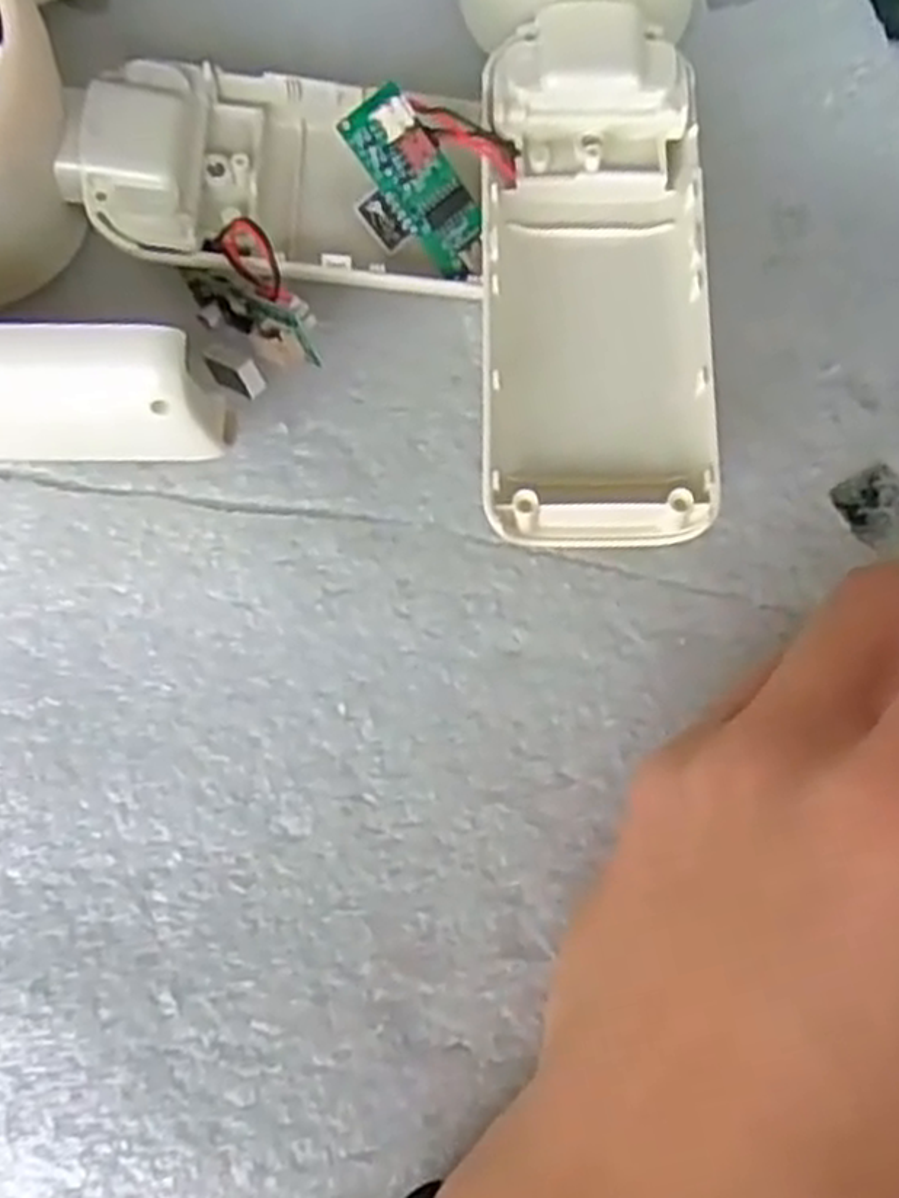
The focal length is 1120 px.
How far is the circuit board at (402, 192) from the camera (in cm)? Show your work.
Opposite edges: (357, 105), (472, 269)
Actual span ~ 4.1 cm
Apparent span = sqrt((472 - 357)**2 + (269 - 105)**2) = 200 px
Depth = focal length * actual span / apparent span = 1120 * 4.1 / 200 = 23.0 cm
